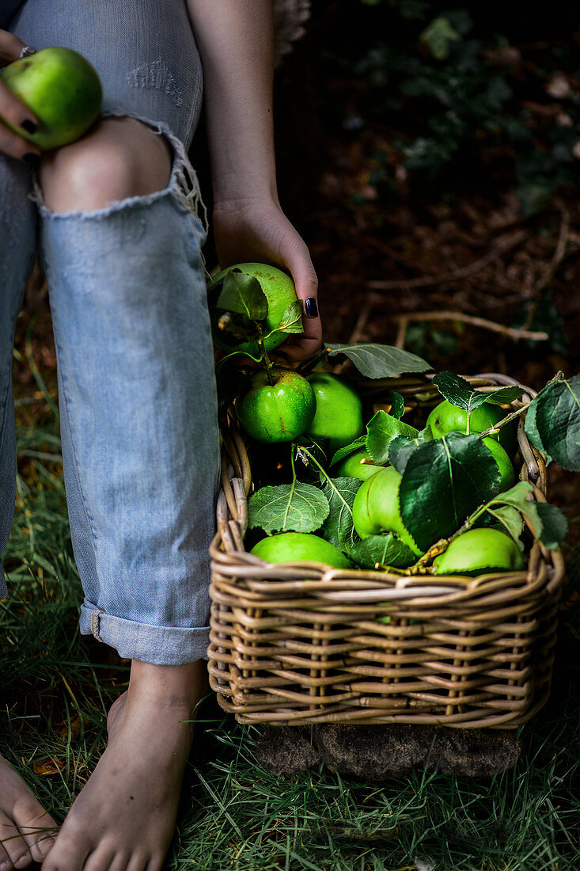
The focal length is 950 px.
Give me the depth of the green apple @ (300, 549). Answer in a sentence.
By my estimate, the green apple @ (300, 549) is 79.1 centimetres from the camera.
camera distance: the apple in hand @ (274, 296) less than the wicker basket @ (360, 654)? Yes or no?
no
If I'm looking through this camera, how far away is the rolled jeans cuff @ (145, 638)? Answer in a sentence.
From where the picture was taken, the rolled jeans cuff @ (145, 638) is about 81.4 centimetres away.
Relative to the camera, is the spot at pixel (222, 113) nearer than the spot at pixel (340, 734)? Yes or no?
no
Depth to the spot at pixel (135, 231), please. Answer in a sentence.
The scene depth at the spot at pixel (135, 231) is 74.3 centimetres.
What's the camera depth reading for the spot at pixel (149, 736)? Answer in a sentence.
Seen from the camera, the spot at pixel (149, 736) lies at a depth of 81.6 centimetres.
Please estimate how far the spot at pixel (340, 734) lies from the rolled jeans cuff @ (145, 638). Answer in a sentence.
Going straight from the spot at pixel (340, 734) to the rolled jeans cuff @ (145, 638) covers 19.0 centimetres.
